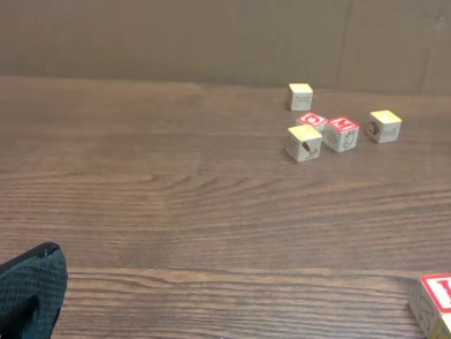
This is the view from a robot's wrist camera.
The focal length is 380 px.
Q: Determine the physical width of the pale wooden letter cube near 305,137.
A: 3.6 cm
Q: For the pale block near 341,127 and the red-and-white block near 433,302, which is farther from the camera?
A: the pale block
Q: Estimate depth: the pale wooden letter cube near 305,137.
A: 42.5 cm
